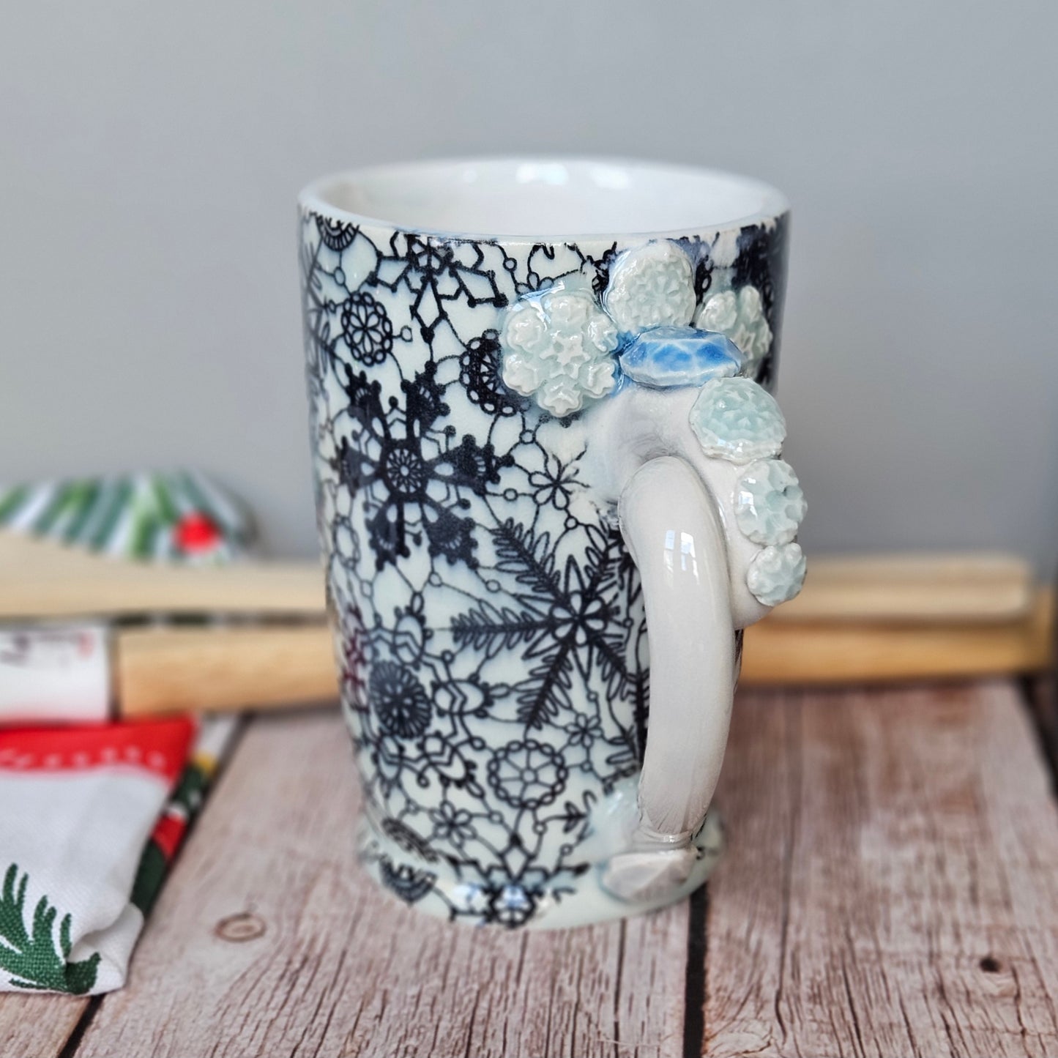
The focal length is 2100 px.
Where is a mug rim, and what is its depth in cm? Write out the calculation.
Location: (539, 176)
Opposite edges: (302, 188), (785, 197)
Size in the image = sqrt((785 - 302)**2 + (197 - 188)**2) = 483 px
Physical size ~ 9.4 cm
Depth = focal length * physical size / size in the image = 2100 * 9.4 / 483 = 40.9 cm
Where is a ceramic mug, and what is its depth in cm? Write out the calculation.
Location: (544, 514)
Opposite edges: (544, 922), (549, 159)
Size in the image = sqrt((549 - 544)**2 + (922 - 159)**2) = 763 px
Physical size ~ 13.3 cm
Depth = focal length * physical size / size in the image = 2100 * 13.3 / 763 = 36.6 cm
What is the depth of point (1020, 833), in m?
0.428
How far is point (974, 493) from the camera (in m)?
0.505
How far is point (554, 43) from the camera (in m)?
0.464
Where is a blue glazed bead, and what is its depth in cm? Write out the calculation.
Location: (679, 356)
Opposite edges: (620, 359), (741, 354)
Size in the image = sqrt((741 - 620)**2 + (359 - 354)**2) = 121 px
Physical size ~ 2.0 cm
Depth = focal length * physical size / size in the image = 2100 * 2.0 / 121 = 34.7 cm
